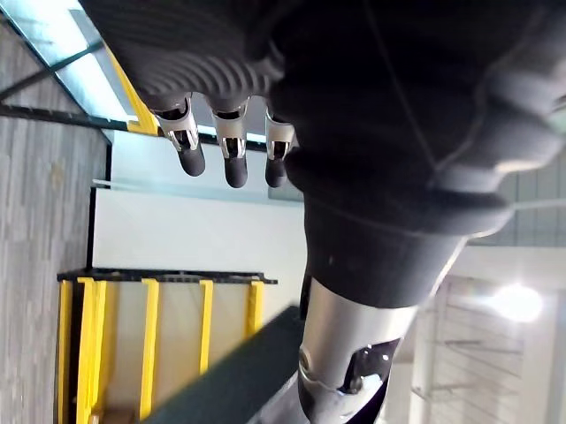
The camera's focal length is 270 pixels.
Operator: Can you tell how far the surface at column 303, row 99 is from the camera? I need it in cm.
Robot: 5.4 cm
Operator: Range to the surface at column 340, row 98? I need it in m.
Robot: 0.050 m
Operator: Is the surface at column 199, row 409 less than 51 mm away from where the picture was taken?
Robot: Nope
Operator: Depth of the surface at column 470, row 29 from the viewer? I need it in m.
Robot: 0.038 m
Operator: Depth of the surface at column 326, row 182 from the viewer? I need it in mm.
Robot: 61 mm
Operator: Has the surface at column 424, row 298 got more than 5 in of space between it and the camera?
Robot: Nope
